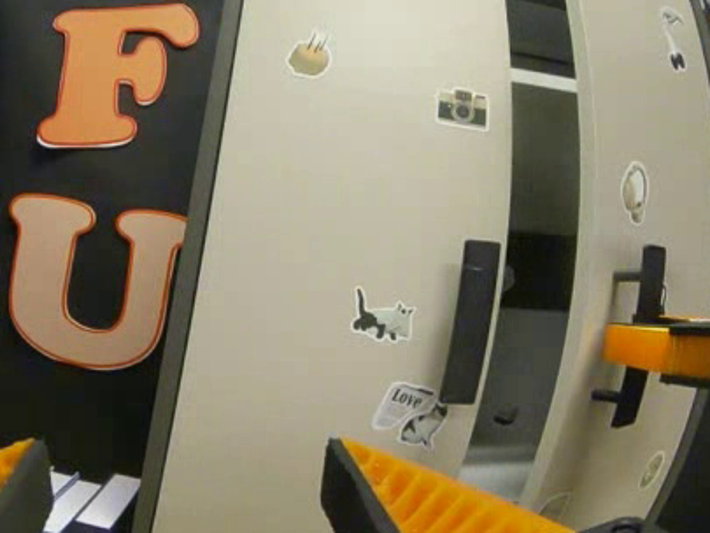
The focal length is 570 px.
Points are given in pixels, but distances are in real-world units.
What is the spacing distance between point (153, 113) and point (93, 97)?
119 millimetres

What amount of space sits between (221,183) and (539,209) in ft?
1.73

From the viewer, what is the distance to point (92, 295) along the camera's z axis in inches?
35.96

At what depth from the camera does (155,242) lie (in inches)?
36.42

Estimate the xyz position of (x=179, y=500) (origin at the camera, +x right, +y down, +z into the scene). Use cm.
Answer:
(-13.4, 23.9, 43.8)

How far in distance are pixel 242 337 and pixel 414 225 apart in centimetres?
17.5

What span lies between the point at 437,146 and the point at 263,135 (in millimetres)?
151

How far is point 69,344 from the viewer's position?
91.5cm

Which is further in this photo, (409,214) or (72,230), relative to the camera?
(72,230)

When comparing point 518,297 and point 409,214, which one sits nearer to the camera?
point 409,214

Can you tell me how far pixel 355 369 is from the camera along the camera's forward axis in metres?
0.46

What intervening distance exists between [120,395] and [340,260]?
2.275ft

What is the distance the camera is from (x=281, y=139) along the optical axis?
453 millimetres

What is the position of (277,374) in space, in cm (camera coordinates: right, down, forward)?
(-5.9, 10.1, 45.1)

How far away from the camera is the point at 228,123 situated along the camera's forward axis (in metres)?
0.45

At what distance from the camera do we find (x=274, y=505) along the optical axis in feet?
1.48

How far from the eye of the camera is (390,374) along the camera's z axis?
466 mm

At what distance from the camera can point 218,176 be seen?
442 millimetres

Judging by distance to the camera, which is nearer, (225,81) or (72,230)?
(225,81)

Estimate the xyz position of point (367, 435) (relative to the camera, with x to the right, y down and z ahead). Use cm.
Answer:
(1.8, 16.4, 46.4)

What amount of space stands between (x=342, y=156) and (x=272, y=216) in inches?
3.22
